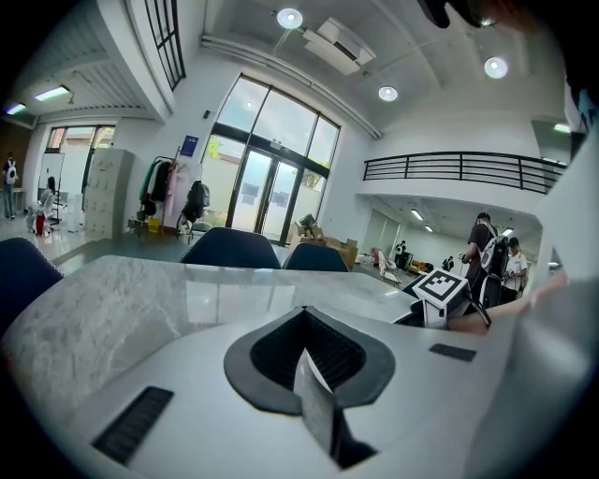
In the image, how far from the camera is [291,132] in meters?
3.55

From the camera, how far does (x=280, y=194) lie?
3849 mm

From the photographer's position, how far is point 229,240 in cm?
56.7

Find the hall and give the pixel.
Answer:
(486, 252)

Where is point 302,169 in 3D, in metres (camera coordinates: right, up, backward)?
(0.083, 2.012, -3.952)

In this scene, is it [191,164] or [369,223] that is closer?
[191,164]

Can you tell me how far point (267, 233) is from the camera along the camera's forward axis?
154.12 inches

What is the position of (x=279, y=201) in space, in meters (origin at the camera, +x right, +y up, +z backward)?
(-0.576, 1.018, -3.884)

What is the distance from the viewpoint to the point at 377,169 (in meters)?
4.25

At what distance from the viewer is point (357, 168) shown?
180.37 inches

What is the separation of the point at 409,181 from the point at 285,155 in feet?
11.48

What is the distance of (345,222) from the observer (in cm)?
482.9

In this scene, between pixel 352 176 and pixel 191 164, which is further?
pixel 352 176

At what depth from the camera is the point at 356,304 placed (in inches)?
16.74

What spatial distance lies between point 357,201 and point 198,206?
4.78 m

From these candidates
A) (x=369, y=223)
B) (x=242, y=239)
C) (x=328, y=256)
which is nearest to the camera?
(x=242, y=239)

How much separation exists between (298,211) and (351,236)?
7.497 ft

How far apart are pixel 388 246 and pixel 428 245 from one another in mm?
1957
